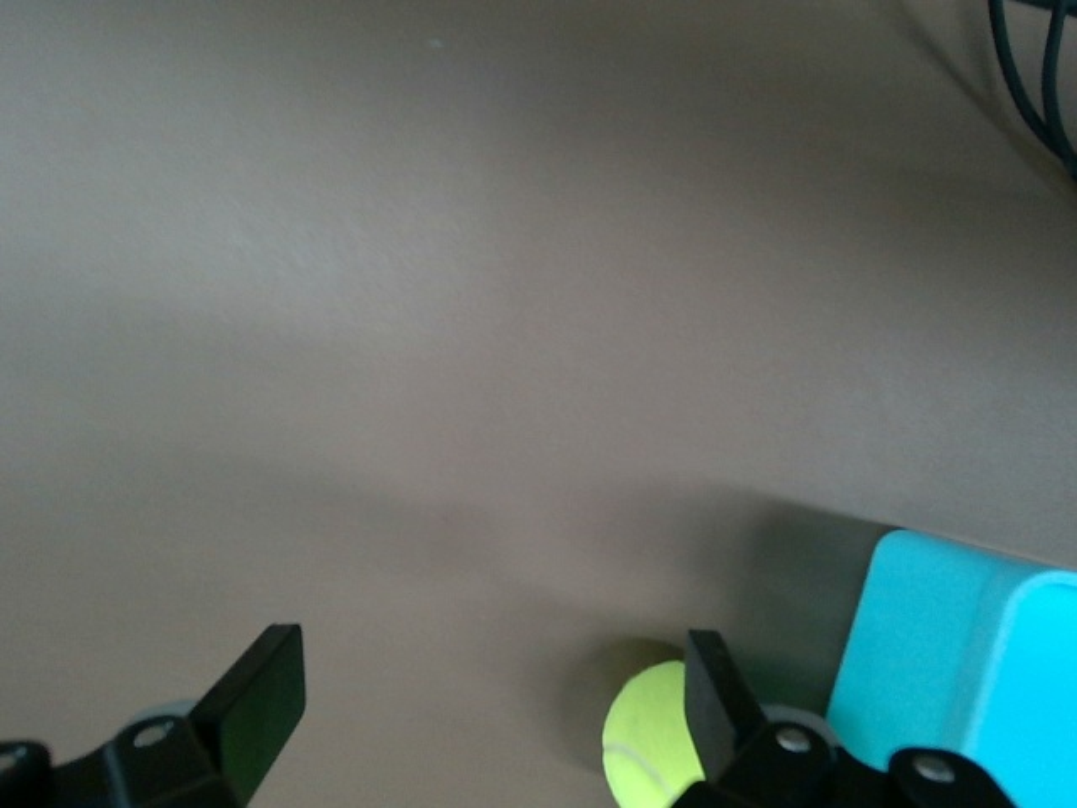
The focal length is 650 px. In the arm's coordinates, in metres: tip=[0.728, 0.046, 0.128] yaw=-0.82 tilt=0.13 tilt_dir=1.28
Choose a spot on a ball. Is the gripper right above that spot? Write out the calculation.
Ball: at (658, 760)
Spot straight below the gripper: (535, 537)
Gap right in the image ≈ 0.048 m
Gap up in the image ≈ -0.073 m
Image right, in the arm's axes = (cos(yaw), sin(yaw)) = (cos(-0.82), sin(-0.82)) = (0.682, -0.731)
Image up, in the arm's axes = (-sin(yaw), cos(yaw)) = (0.731, 0.682)
Move = gap right · image right + gap up · image up = 0.048 · (0.682, -0.731) + (-0.073) · (0.731, 0.682) = (-0.021, -0.085) m
New position = tip + move = (0.728, 0.046) + (-0.021, -0.085) = (0.707, -0.039) m
Length of the move = √((-0.021)² + (-0.085)²) = 0.088 m
Lined up (within 0.02 m)? 0.088 ≥ 0.02, so no
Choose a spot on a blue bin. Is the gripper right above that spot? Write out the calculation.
Blue bin: at (951, 674)
Spot straight below the gripper: (535, 537)
Gap right in the image ≈ 0.141 m
Gap up in the image ≈ -0.030 m
Image right, in the arm's axes = (cos(yaw), sin(yaw)) = (cos(-0.82), sin(-0.82)) = (0.682, -0.731)
Image up, in the arm's axes = (-sin(yaw), cos(yaw)) = (0.731, 0.682)
Move = gap right · image right + gap up · image up = 0.141 · (0.682, -0.731) + (-0.030) · (0.731, 0.682) = (0.074, -0.124) m
New position = tip + move = (0.728, 0.046) + (0.074, -0.124) = (0.802, -0.078) m
Length of the move = √(0.074² + (-0.124)²) = 0.144 m
Lined up (within 0.02 m)? 0.144 ≥ 0.02, so no
